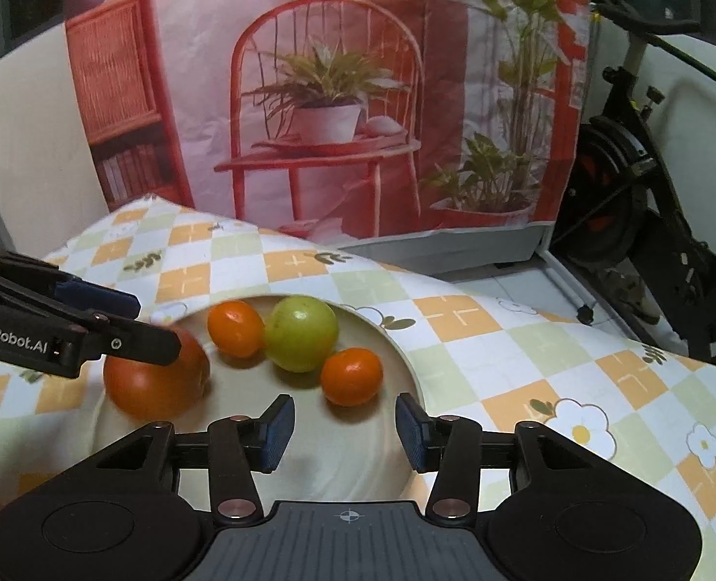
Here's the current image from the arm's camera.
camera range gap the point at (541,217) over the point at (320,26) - 16.9 in.
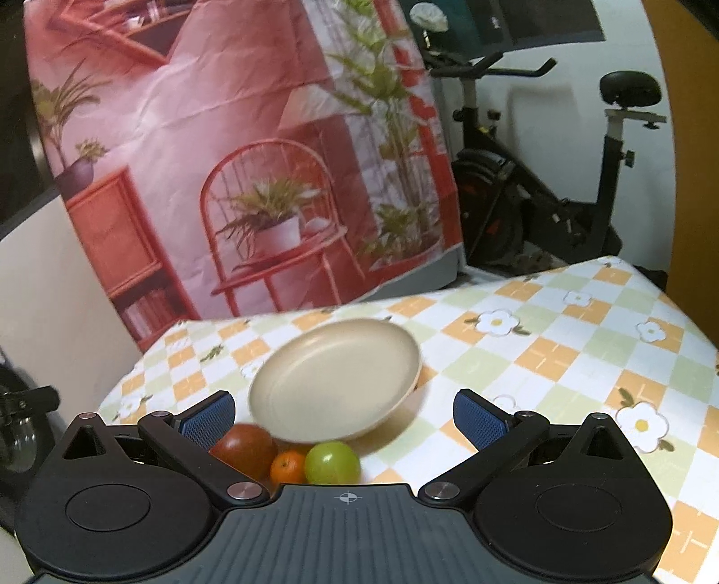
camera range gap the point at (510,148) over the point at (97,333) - 9.5 in.
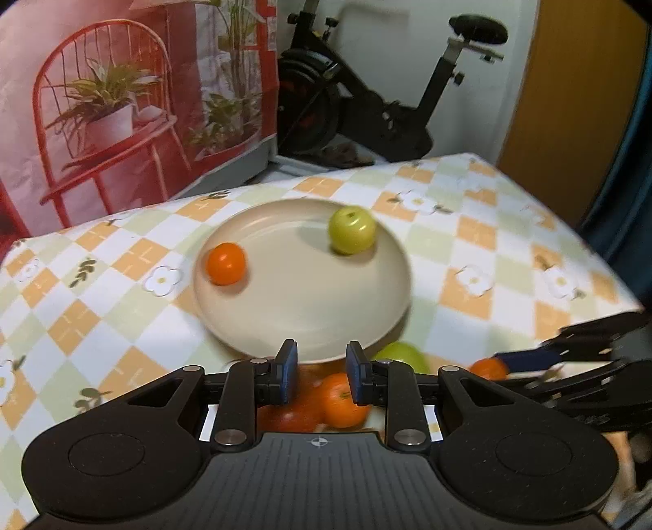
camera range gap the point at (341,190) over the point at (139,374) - 7.5 in.
